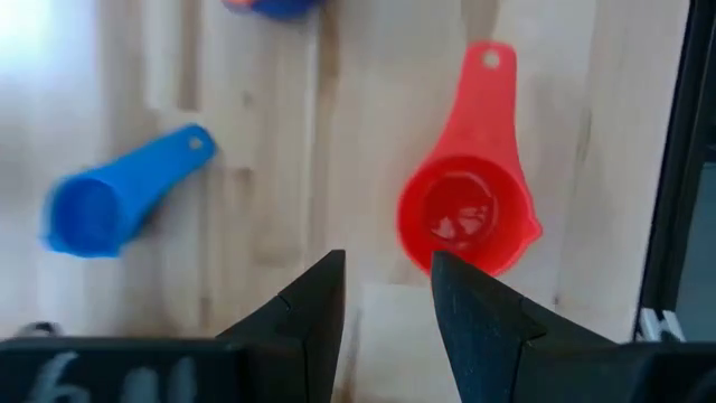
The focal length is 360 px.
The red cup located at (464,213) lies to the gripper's right.
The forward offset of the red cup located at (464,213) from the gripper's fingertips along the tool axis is 0.128 metres.
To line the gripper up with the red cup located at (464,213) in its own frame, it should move 0.059 metres right and 0.032 metres down.
